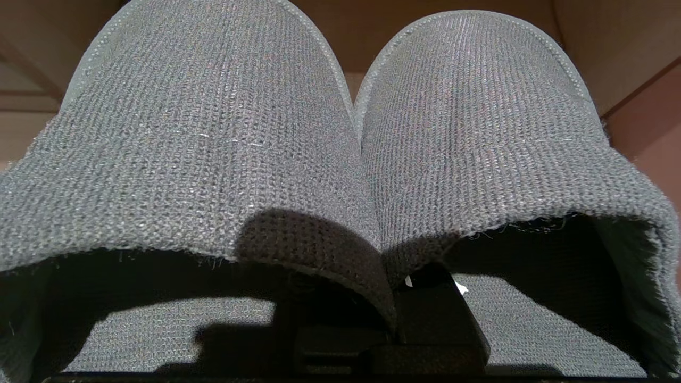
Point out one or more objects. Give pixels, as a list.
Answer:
- slippers (341, 122)

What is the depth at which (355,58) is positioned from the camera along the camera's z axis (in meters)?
0.731
